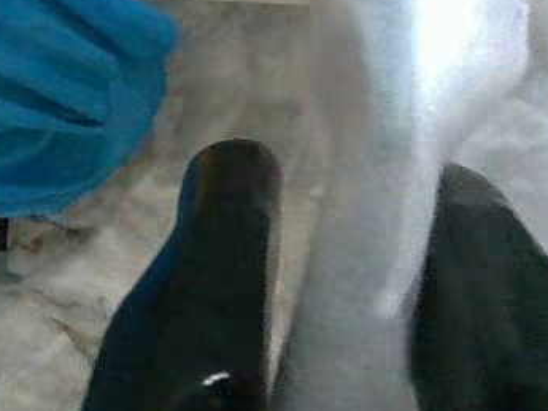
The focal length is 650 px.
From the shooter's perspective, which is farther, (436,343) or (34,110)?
(34,110)

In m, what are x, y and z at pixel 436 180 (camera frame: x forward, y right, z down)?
(0.068, 0.017, -0.003)

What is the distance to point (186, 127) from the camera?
105.4cm

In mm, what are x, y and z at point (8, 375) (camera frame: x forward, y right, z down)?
(1113, -446, 283)

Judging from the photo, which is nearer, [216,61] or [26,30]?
[26,30]

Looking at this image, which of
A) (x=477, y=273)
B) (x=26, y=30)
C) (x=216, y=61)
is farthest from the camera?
(x=216, y=61)

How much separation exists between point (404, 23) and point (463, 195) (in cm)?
2.0

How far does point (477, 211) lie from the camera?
68mm

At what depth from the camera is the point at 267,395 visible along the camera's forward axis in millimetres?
61

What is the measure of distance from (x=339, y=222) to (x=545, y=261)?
0.071ft

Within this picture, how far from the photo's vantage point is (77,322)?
107.1 cm

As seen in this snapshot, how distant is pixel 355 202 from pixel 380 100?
0.036 feet

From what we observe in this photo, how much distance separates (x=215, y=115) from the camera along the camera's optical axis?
1033 millimetres

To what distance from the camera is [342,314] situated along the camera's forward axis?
0.070 m

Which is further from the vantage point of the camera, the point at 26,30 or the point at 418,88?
the point at 26,30

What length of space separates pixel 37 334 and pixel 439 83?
1139 millimetres

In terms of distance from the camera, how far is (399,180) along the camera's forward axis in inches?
2.61

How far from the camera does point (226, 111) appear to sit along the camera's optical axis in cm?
102.4

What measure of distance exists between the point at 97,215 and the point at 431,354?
1.080 meters

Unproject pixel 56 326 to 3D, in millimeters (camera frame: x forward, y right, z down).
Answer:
(1088, -360, 198)

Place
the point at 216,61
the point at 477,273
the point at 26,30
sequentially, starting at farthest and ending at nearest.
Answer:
the point at 216,61, the point at 26,30, the point at 477,273

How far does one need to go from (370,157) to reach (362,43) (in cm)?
1.2

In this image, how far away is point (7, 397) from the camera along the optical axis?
1104 millimetres
